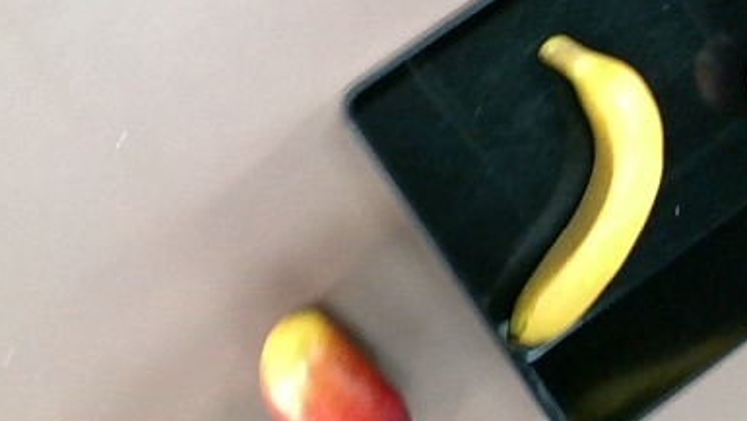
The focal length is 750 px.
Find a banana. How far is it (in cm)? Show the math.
Pixel: (586, 255)
Opposite edges: (578, 319), (607, 56)
Size in pixels = √((607 - 578)² + (319 - 56)²) = 265 px
Physical size ≈ 16.5 cm
Distance = focal length × physical size / size in pixels = 750 × 16.5 / 265 = 46.7 cm
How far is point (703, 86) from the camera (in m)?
0.49
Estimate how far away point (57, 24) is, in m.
0.42
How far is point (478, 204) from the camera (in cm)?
48.1
